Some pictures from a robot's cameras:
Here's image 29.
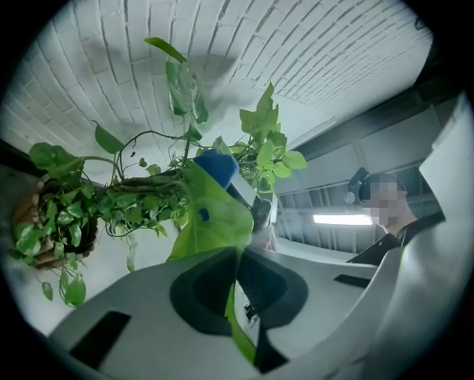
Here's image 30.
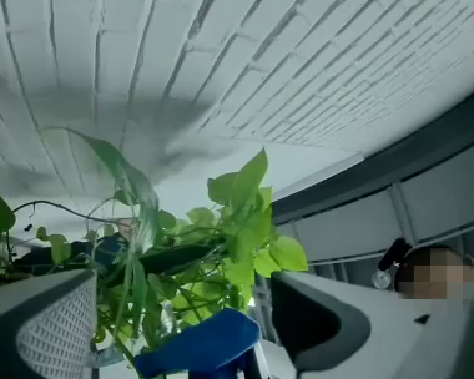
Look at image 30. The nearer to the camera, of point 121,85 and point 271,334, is point 121,85.
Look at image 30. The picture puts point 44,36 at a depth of 0.12 m.
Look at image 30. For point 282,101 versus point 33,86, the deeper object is point 282,101.
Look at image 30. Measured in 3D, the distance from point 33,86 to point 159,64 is 0.23 m.
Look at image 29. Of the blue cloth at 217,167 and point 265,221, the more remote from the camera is point 265,221.
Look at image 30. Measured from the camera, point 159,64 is 0.26 m away.
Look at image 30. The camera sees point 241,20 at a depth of 0.24 m.
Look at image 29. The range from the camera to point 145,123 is 0.45 m.
